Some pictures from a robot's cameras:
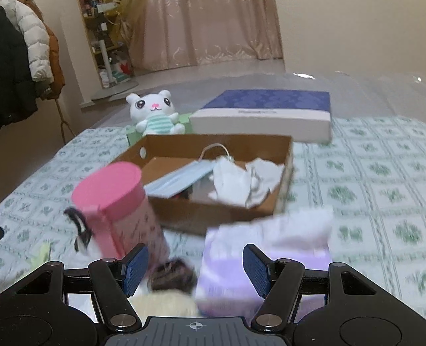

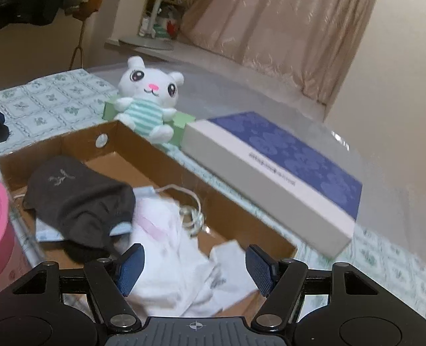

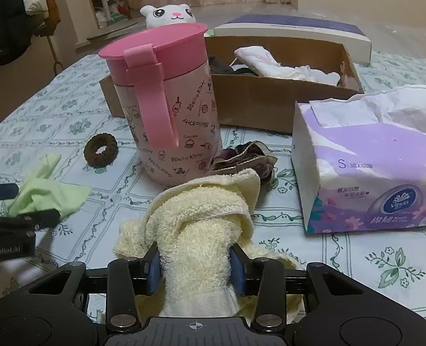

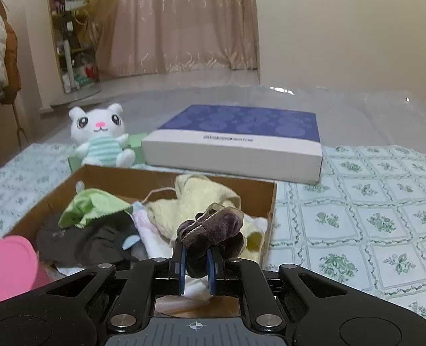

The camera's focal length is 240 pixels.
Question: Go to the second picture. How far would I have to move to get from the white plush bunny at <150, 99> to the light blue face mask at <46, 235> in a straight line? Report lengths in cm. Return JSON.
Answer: {"estimate_cm": 30.3}

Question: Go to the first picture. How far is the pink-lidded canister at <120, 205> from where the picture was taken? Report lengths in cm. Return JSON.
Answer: {"estimate_cm": 25.2}

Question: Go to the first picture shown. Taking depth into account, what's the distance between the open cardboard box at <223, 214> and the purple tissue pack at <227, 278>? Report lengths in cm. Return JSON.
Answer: {"estimate_cm": 10.6}

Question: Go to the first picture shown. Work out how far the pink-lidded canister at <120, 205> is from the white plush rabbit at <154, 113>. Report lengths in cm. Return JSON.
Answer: {"estimate_cm": 42.0}

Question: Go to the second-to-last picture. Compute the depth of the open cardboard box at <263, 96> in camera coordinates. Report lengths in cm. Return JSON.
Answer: {"estimate_cm": 24.7}

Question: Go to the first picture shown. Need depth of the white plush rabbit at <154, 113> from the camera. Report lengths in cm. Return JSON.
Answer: {"estimate_cm": 62.2}

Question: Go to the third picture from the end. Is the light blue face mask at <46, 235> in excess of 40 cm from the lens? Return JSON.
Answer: {"estimate": false}

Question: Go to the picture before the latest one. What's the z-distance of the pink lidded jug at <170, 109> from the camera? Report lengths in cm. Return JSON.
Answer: {"estimate_cm": 18.0}

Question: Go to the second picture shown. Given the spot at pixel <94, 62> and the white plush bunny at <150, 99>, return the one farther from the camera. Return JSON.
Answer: {"estimate": "spot at pixel <94, 62>"}

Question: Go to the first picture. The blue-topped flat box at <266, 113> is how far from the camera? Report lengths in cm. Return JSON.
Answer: {"estimate_cm": 58.0}

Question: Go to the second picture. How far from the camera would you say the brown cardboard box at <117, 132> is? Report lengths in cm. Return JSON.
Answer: {"estimate_cm": 39.5}

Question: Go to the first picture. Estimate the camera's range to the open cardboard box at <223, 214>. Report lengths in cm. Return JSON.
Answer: {"estimate_cm": 31.1}

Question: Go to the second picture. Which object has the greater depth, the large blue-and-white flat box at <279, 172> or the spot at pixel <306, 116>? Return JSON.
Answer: {"estimate": "spot at pixel <306, 116>"}

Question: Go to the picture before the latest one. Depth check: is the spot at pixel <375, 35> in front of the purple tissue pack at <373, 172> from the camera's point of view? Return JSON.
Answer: {"estimate": false}

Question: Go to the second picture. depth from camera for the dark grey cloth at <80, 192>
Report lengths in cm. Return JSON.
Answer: {"estimate_cm": 26.4}

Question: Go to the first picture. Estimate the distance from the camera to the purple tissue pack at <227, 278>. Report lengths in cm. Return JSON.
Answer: {"estimate_cm": 21.6}

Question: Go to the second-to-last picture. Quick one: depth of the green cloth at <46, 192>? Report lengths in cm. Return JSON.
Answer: {"estimate_cm": 22.1}

